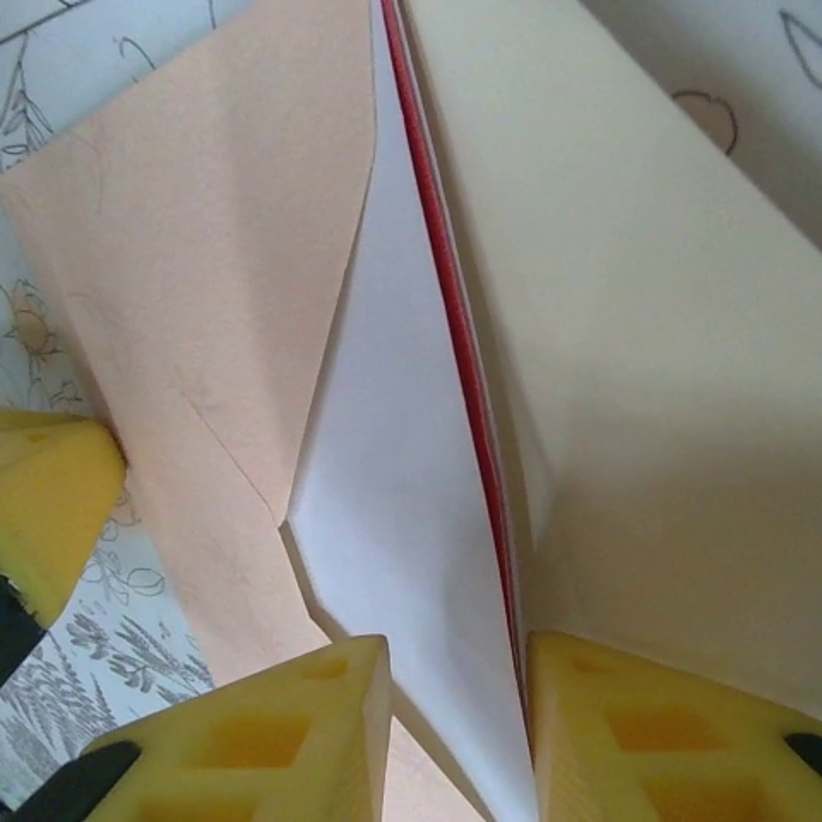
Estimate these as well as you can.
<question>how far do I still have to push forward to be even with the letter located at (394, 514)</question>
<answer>0.8 in</answer>
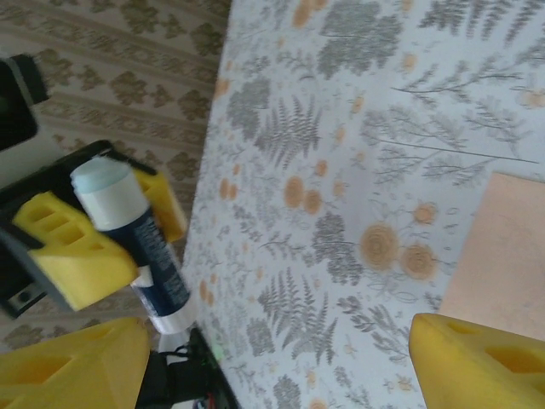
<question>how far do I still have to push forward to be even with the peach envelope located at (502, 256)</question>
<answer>4.2 in</answer>
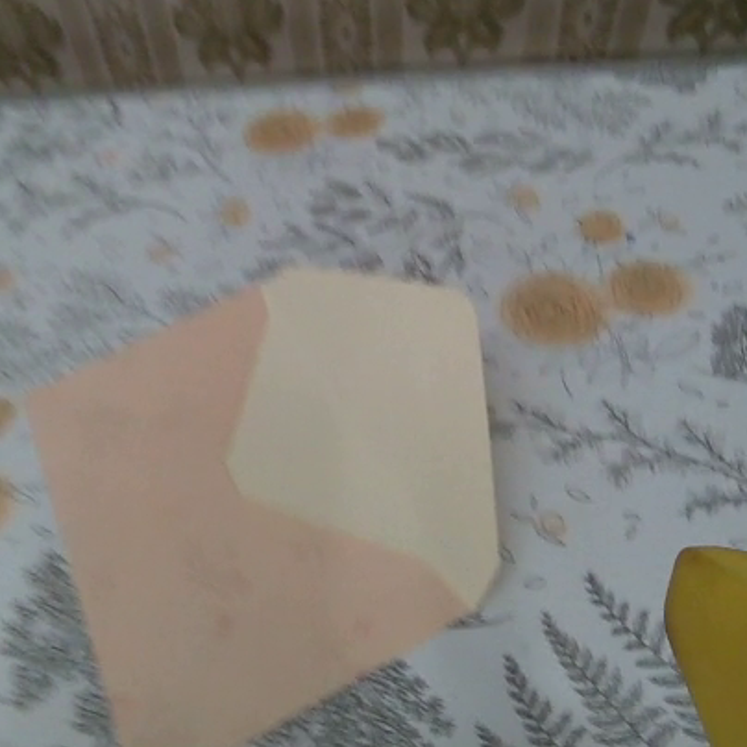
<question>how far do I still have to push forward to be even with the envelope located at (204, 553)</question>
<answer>4.7 in</answer>
